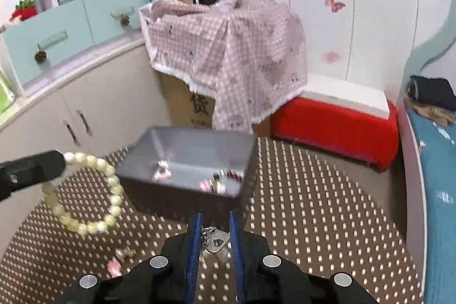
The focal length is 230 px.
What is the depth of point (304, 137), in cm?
128.7
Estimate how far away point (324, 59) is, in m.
1.227
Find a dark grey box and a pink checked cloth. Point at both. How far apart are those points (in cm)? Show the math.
Dark grey box: at (193, 153), depth ~ 31.7 cm
Pink checked cloth: at (239, 52), depth ~ 76.5 cm
Offset across the image ~ 41.4 cm
Depth offset = 76.5 - 31.7 = 44.8 cm
Straight-line distance = sqrt(offset across the image**2 + depth offset**2) = sqrt(41.4**2 + 44.8**2) = 61.0 cm
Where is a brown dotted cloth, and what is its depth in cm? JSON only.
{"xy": [317, 219], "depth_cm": 24.0}
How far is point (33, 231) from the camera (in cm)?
26.8
